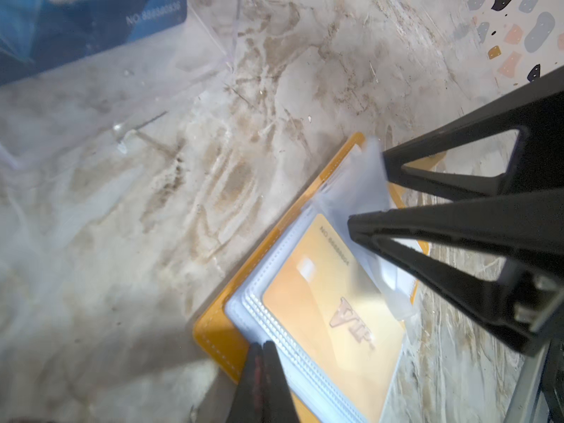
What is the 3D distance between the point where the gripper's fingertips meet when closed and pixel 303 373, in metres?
0.02

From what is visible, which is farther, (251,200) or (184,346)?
(251,200)

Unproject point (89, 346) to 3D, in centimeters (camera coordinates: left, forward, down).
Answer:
(6.0, 6.8, 4.0)

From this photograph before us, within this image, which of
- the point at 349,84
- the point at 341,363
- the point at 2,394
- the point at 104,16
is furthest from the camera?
the point at 349,84

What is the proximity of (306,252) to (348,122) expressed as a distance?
11.0cm

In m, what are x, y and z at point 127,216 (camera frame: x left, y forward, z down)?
(0.057, 0.083, 0.002)

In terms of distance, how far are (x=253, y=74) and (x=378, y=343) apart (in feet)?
0.51

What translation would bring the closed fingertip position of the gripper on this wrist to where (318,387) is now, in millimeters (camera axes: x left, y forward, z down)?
(-25, 11, 16)

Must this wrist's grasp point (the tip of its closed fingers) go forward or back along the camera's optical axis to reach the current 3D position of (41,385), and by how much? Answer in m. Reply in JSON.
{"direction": "back", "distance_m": 0.031}

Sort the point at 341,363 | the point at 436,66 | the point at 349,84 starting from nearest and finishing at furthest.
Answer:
the point at 341,363
the point at 349,84
the point at 436,66

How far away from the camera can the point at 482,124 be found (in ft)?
0.38

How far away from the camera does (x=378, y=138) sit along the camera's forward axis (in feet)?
0.66

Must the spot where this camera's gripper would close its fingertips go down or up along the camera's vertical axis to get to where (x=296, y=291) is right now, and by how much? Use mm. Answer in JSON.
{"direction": "up", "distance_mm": 21}

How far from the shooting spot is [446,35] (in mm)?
392

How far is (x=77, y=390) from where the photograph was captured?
64 millimetres

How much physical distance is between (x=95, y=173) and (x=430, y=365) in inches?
8.89

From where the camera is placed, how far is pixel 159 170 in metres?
0.09

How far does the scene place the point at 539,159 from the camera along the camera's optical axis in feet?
0.39

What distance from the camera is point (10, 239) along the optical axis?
0.207 ft

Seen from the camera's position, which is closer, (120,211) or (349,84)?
(120,211)

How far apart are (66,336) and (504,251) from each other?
0.452 ft

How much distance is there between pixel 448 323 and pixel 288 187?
17.5cm

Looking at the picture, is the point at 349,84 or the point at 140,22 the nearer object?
the point at 140,22

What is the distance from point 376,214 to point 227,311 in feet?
0.26

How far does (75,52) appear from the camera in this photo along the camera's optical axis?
0.08 m

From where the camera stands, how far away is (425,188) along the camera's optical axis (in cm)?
15.0

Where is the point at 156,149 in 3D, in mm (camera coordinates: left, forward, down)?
(52, 95, -24)
